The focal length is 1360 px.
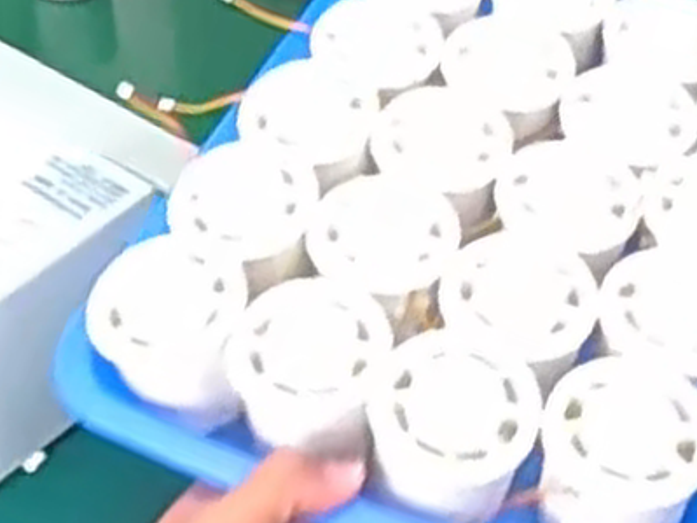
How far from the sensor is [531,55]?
0.60 meters

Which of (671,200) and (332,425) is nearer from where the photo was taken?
(332,425)

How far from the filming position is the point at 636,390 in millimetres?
477

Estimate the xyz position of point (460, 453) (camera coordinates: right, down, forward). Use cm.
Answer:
(3.8, 6.5, 46.6)

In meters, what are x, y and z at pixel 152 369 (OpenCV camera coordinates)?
(-0.071, 0.039, 0.496)

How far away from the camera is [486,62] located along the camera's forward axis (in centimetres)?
59.8

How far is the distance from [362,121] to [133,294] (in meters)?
0.13

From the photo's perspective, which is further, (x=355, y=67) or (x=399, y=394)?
(x=355, y=67)

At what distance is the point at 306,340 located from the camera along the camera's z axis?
1.620ft

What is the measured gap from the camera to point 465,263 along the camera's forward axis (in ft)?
1.71

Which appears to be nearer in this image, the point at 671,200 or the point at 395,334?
the point at 395,334

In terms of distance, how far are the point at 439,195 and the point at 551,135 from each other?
0.200ft

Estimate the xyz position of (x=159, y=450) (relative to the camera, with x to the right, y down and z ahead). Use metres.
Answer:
(-0.073, 0.073, 0.526)

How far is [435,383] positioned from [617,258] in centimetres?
9.7

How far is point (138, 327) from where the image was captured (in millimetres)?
494

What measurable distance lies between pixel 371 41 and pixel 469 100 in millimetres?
55

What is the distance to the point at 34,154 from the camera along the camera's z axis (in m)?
0.63

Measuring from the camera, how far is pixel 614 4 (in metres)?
0.62

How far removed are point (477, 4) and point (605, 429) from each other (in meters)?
0.24

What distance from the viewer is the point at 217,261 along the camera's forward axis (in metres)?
0.51

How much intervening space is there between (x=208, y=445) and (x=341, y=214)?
0.10m
